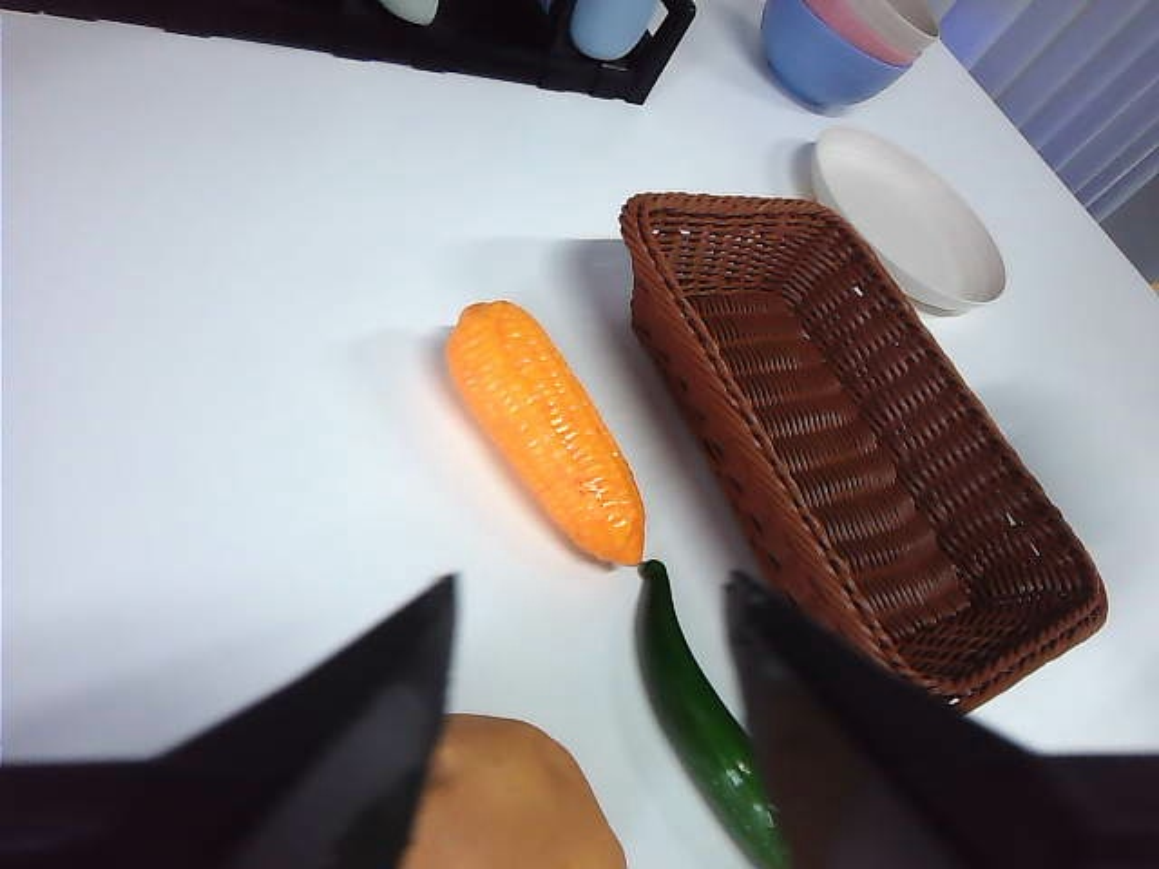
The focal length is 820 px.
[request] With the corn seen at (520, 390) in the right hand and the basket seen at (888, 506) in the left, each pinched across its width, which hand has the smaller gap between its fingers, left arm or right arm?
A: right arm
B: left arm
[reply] A
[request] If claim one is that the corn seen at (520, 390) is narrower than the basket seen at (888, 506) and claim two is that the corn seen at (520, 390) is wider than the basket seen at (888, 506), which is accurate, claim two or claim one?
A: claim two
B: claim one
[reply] B
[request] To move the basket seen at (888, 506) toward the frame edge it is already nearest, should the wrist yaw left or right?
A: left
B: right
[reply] A
